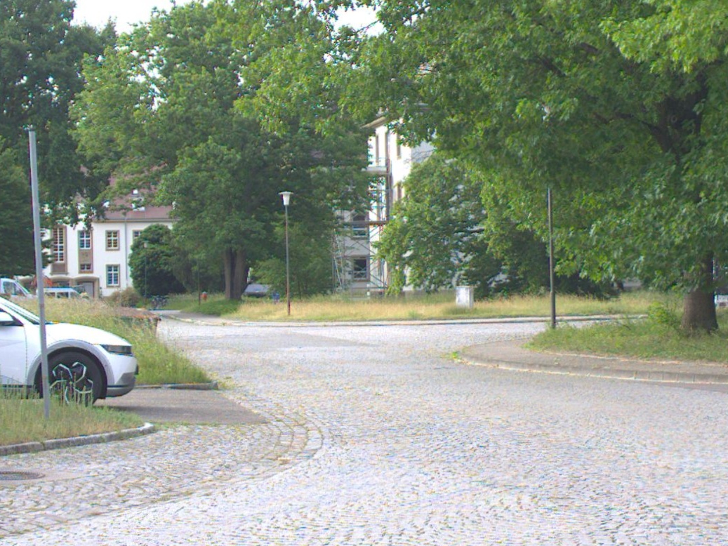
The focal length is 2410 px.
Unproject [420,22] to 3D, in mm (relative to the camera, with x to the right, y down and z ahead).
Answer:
(1019, -4471, 43256)

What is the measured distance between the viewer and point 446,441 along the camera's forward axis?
23700mm

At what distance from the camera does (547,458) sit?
2092cm

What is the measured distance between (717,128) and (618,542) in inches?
1349

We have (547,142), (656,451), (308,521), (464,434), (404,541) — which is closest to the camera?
(404,541)

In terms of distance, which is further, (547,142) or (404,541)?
(547,142)

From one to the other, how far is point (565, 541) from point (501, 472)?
577 cm

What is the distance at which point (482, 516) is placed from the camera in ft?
50.4

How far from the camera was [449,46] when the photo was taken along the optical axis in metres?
44.8

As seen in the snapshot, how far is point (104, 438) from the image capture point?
23.5m

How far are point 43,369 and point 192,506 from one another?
11014 mm

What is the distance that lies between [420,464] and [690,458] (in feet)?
7.59

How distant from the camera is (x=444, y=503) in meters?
16.6

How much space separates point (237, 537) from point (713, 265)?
27000 millimetres

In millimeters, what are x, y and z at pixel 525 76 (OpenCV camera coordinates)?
(3143, -3804, 46864)

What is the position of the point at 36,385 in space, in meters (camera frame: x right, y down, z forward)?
(-3.91, 1.34, 28.70)

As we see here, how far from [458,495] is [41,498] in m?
3.62

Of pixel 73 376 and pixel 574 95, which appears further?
pixel 574 95

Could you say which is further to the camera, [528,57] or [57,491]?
[528,57]

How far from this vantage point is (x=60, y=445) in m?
22.7

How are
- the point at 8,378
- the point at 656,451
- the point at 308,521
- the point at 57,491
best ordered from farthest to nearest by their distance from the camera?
1. the point at 8,378
2. the point at 656,451
3. the point at 57,491
4. the point at 308,521

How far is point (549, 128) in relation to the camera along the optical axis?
48.7m

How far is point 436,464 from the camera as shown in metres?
20.8
